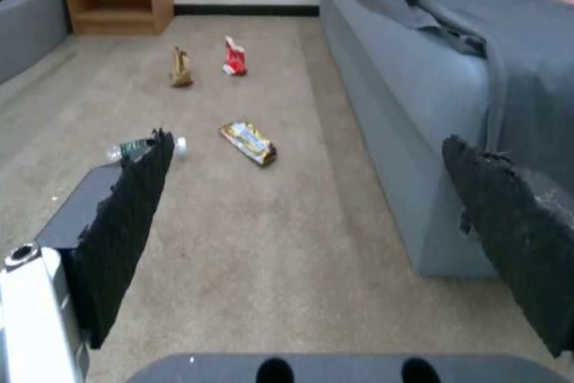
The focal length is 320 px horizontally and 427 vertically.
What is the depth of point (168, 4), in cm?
168.8
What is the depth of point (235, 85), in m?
1.132
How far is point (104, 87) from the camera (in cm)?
109.7
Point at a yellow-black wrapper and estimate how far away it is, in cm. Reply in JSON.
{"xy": [244, 136], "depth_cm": 86.1}
